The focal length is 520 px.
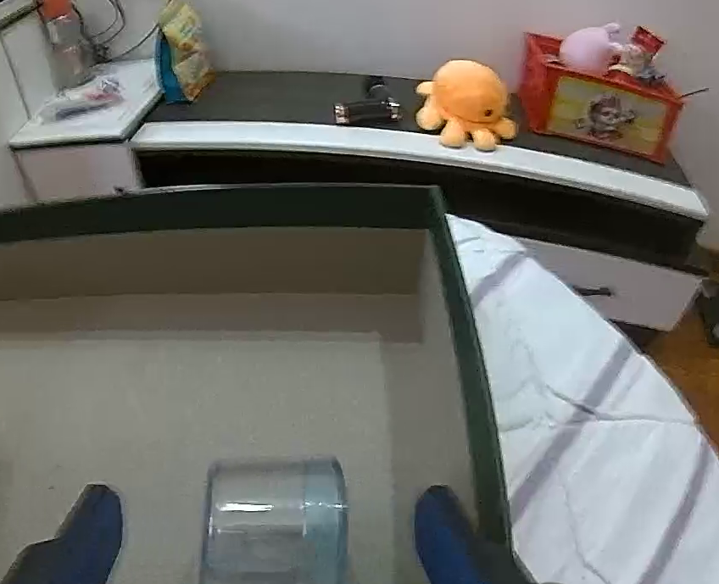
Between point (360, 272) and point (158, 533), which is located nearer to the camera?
point (158, 533)

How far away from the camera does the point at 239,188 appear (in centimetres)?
19.5

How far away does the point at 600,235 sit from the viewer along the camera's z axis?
0.985m

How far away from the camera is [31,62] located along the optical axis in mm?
954

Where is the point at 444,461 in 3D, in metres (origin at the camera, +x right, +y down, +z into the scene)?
(0.028, 0.052, 0.157)

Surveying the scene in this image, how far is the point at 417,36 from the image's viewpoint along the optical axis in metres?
1.106

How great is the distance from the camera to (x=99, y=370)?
0.193 meters

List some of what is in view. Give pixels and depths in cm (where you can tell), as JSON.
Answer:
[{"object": "white striped quilt", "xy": [615, 426], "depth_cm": 18.8}, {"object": "clear blue plastic cup", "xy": [275, 545]}]

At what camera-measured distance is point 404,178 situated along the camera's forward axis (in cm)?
95.9

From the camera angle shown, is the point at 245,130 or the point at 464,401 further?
the point at 245,130

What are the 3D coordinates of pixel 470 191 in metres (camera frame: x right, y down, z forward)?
(0.211, -0.191, 0.962)

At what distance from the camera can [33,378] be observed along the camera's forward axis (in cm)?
18.8

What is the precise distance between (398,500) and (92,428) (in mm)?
116

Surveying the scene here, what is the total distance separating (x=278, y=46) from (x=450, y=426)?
1.190 meters

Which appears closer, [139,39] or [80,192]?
[80,192]

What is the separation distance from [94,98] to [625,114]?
1.120m

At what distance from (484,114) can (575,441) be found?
0.852m

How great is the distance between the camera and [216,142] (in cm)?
92.7
